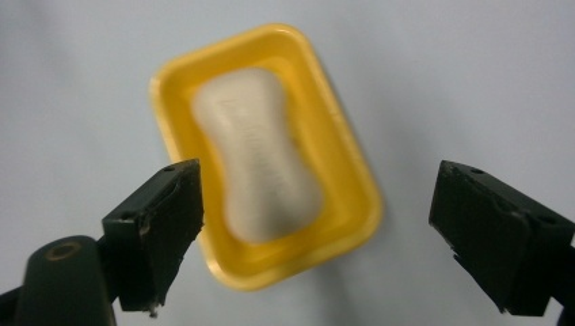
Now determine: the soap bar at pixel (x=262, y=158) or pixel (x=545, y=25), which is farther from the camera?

pixel (x=545, y=25)

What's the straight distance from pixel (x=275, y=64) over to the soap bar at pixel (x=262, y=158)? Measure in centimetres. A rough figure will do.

7

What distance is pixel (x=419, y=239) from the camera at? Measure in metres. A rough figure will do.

0.18

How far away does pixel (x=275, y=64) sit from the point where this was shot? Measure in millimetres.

180

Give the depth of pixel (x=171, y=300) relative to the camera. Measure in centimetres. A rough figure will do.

18

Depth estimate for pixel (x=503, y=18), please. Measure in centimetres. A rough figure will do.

21

